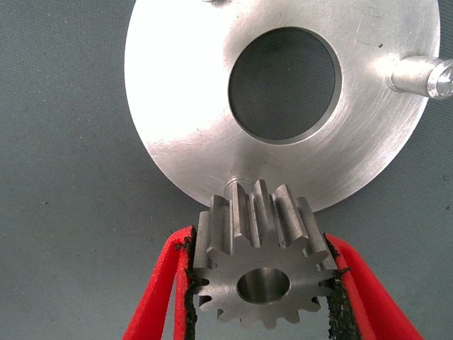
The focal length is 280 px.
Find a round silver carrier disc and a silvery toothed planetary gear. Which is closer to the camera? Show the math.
Round silver carrier disc: at (185, 45), depth ≈ 10.7 cm
Silvery toothed planetary gear: at (263, 261), depth ≈ 7.5 cm
Comparison: 7.5 < 10.7
Closer to the camera: silvery toothed planetary gear
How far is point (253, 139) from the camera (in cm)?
12.7
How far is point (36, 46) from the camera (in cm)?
10.9
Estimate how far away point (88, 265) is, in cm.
16.1
